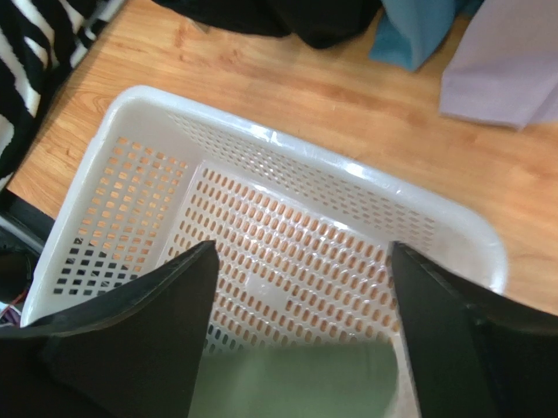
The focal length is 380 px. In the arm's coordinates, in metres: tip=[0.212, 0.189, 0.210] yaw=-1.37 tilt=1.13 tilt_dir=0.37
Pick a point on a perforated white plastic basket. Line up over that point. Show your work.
Perforated white plastic basket: pixel (192, 176)
Where the gripper would land: (380, 271)
Offset right in the image: about -0.197 m
Offset up in the image: about 0.105 m
Image right, in the arm's axes = (cos(yaw), sin(yaw)) = (cos(-1.37), sin(-1.37)) = (0.199, -0.980)
Image up, in the arm's axes = (-sin(yaw), cos(yaw)) = (0.980, 0.199)
Move = offset right * image right + offset up * image up = -0.197 * (0.199, -0.980) + 0.105 * (0.980, 0.199) = (0.064, 0.214) m
Goal = tip + move = (0.212, 0.189) + (0.064, 0.214) = (0.276, 0.403) m
Distance to move = sqrt(0.064^2 + 0.214^2) = 0.223 m
Lined up already (within 0.02 m)? 0.223 >= 0.02, so no
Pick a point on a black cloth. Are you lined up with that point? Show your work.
Black cloth: pixel (326, 22)
Where the gripper would land: (380, 271)
Offset right in the image: about -0.022 m
Offset up in the image: about 0.197 m
Image right, in the arm's axes = (cos(yaw), sin(yaw)) = (cos(-1.37), sin(-1.37)) = (0.199, -0.980)
Image up, in the arm's axes = (-sin(yaw), cos(yaw)) = (0.980, 0.199)
Move = offset right * image right + offset up * image up = -0.022 * (0.199, -0.980) + 0.197 * (0.980, 0.199) = (0.189, 0.061) m
Goal = tip + move = (0.212, 0.189) + (0.189, 0.061) = (0.401, 0.250) m
Distance to move = sqrt(0.189^2 + 0.061^2) = 0.199 m
Lined up (within 0.02 m)? 0.199 >= 0.02, so no
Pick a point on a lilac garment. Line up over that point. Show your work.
Lilac garment: pixel (538, 70)
Where the gripper would land: (380, 271)
Offset right in the image: about 0.132 m
Offset up in the image: about 0.147 m
Image right, in the arm's axes = (cos(yaw), sin(yaw)) = (cos(-1.37), sin(-1.37)) = (0.199, -0.980)
Image up, in the arm's axes = (-sin(yaw), cos(yaw)) = (0.980, 0.199)
Move = offset right * image right + offset up * image up = 0.132 * (0.199, -0.980) + 0.147 * (0.980, 0.199) = (0.170, -0.100) m
Goal = tip + move = (0.212, 0.189) + (0.170, -0.100) = (0.382, 0.089) m
Distance to move = sqrt(0.170^2 + (-0.100)^2) = 0.197 m
Lined up already (within 0.02 m)? 0.197 >= 0.02, so no
